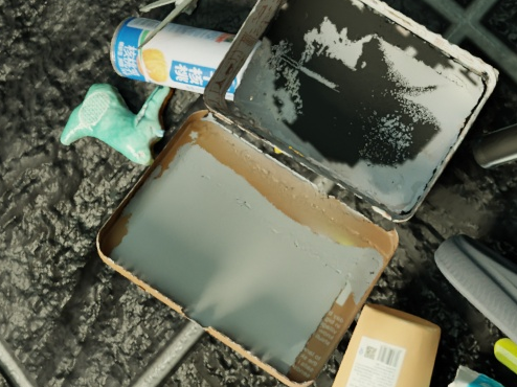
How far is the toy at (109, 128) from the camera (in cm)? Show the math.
Edges: (71, 111), (163, 136)
True size ≈ 8.2 cm
Apparent size = √((163 − 71)² + (136 − 111)²) = 95 px
Focal length ≈ 960 px
Depth = focal length × true size / apparent size = 960 × 8.2 / 95 = 82.9 cm
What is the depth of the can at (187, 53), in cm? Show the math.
Edges: (111, 42), (247, 69)
True size ≈ 11.4 cm
Apparent size = √((247 − 111)² + (69 − 42)²) = 139 px
Depth = focal length × true size / apparent size = 960 × 11.4 / 139 = 78.7 cm
